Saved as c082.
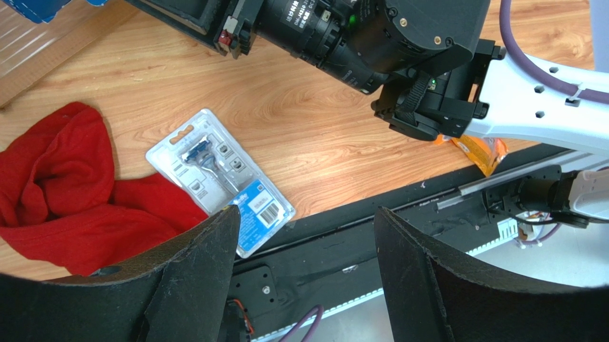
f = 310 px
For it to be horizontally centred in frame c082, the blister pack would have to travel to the right.
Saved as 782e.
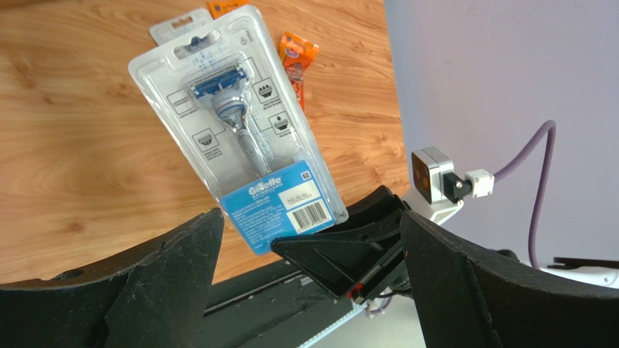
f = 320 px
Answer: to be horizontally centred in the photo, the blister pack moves right.
